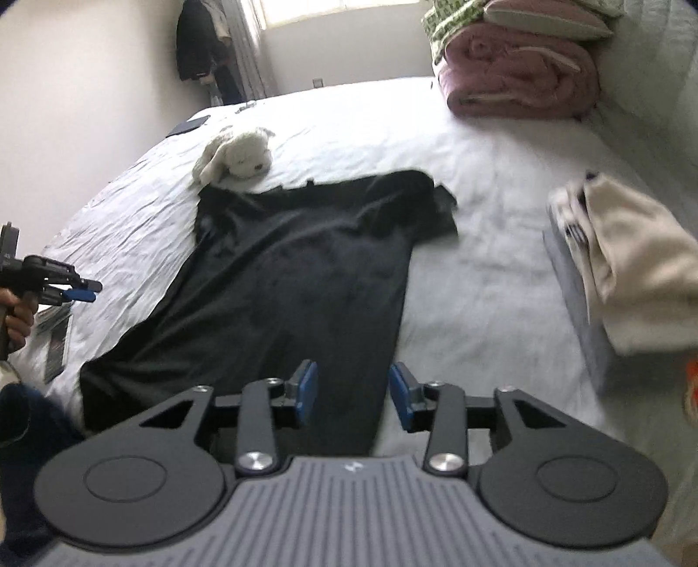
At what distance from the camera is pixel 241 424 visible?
0.229ft

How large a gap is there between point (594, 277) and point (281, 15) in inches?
115.91

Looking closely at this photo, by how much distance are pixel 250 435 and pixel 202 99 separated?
10.220 ft

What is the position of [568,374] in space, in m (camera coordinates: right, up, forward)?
(0.229, -0.090, 0.279)

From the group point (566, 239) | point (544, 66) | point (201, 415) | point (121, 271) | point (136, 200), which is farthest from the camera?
point (136, 200)

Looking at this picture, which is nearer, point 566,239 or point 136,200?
point 566,239

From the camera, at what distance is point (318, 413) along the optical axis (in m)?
0.311

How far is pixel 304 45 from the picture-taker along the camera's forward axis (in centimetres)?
207.0

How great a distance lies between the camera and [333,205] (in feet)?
1.882

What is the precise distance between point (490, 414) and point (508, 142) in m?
0.785

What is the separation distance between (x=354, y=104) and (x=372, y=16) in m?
1.568

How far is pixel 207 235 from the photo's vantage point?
57.2cm

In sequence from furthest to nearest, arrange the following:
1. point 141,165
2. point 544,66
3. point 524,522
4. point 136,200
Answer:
point 141,165
point 136,200
point 544,66
point 524,522

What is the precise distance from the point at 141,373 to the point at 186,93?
2742 millimetres

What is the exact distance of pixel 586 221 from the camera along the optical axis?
26.2cm

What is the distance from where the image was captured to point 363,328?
374mm

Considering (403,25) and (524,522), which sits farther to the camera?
(403,25)

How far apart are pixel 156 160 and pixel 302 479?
1.551 m

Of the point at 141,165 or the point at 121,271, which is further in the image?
the point at 141,165

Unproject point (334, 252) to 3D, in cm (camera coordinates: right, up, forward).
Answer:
(-2.5, 5.5, 47.5)

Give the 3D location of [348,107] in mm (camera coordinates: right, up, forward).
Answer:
(-11, 675, 1071)

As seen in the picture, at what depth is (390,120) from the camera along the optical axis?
886 mm

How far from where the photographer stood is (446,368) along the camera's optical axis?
321mm
